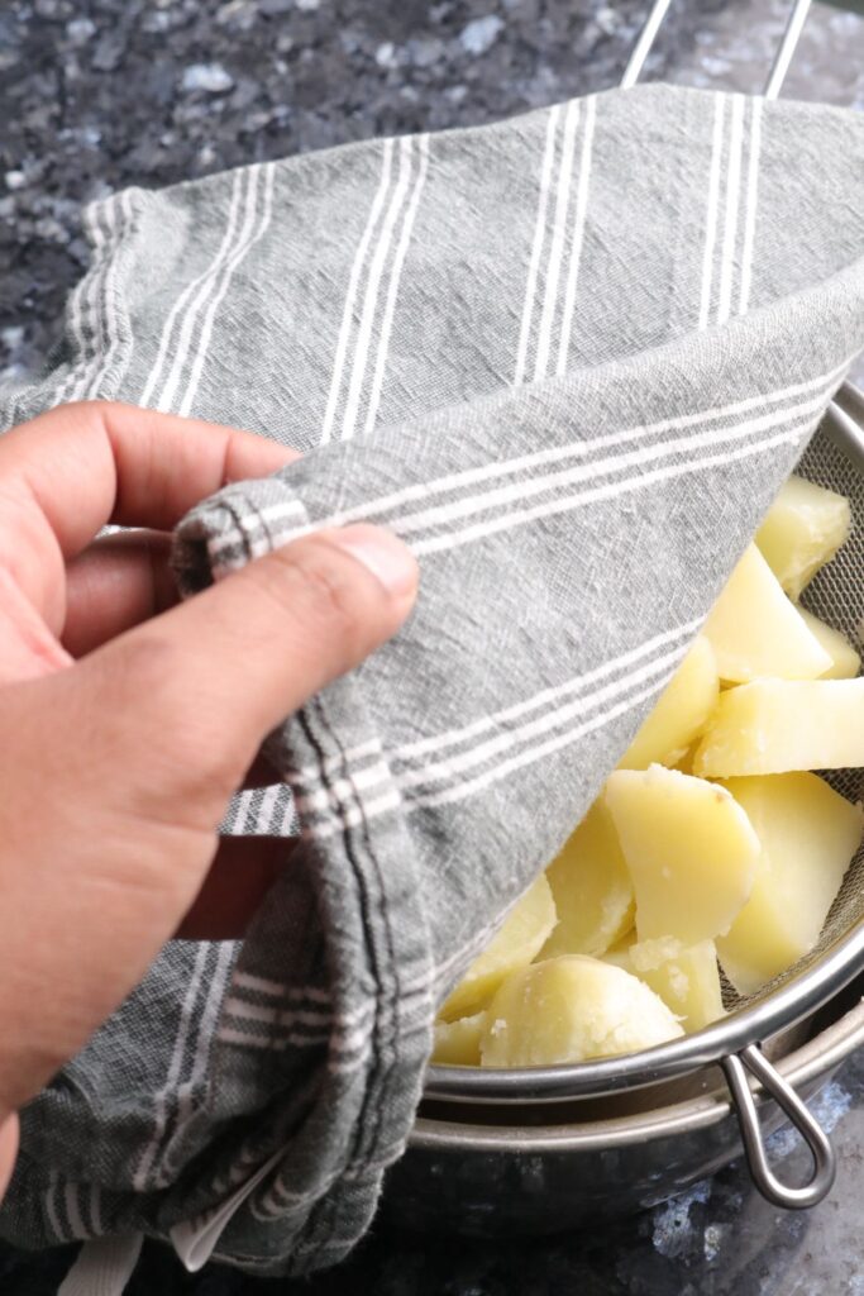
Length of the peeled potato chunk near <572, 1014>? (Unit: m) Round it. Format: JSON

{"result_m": 0.04}

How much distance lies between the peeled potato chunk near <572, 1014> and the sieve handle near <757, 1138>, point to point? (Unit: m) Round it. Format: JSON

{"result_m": 0.05}

